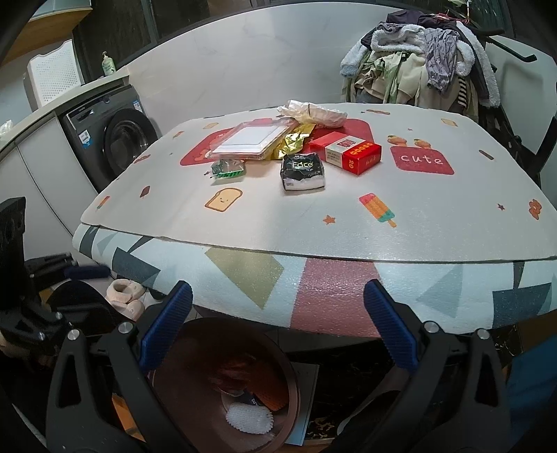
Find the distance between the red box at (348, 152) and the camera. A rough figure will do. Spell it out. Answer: Twenty-five centimetres.
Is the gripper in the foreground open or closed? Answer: Open
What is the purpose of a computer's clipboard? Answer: It temporarily stores copied or cut data so that the data can be pasted elsewhere.
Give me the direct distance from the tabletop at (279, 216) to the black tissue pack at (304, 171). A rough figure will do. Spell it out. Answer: Six centimetres.
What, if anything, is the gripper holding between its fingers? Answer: Nothing
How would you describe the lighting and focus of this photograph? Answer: The scene is adequately lit and mostly in clear focus, with darker areas beneath the table.
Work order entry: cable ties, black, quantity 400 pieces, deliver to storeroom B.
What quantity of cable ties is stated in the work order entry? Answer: 400 pieces
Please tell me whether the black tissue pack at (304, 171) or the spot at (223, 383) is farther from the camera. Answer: The spot at (223, 383).
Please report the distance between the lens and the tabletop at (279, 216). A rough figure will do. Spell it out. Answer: Twenty-three centimetres.
